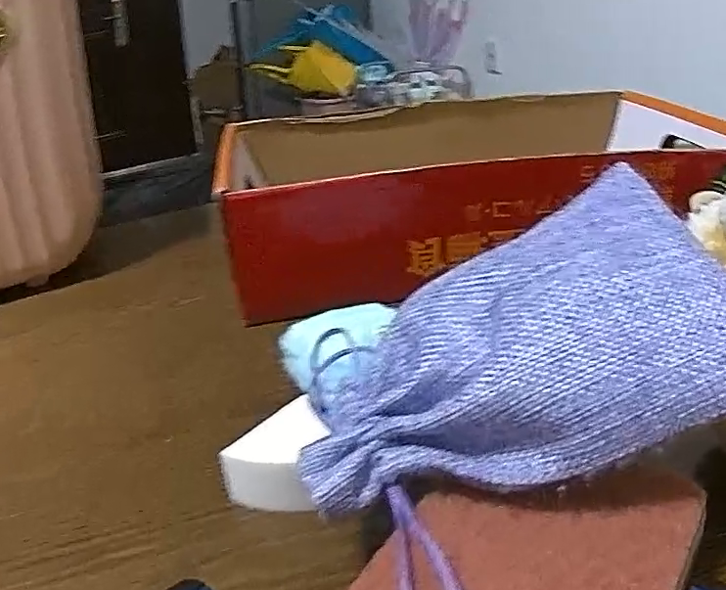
[request] Now determine: point (14, 267) or point (26, 576), which is farther from the camera?
[reply] point (14, 267)
[request] From the camera, how far is point (202, 268)? Report lengths in centimetres.
[reply] 46.5 centimetres
[request] What is the true 3D distance from point (14, 267) to point (363, 17)? Report lengths in centimetres.
[reply] 278.9 centimetres
[request] What's the camera depth reading for point (66, 187)? Report lengths in centimetres.
[reply] 45.2 centimetres
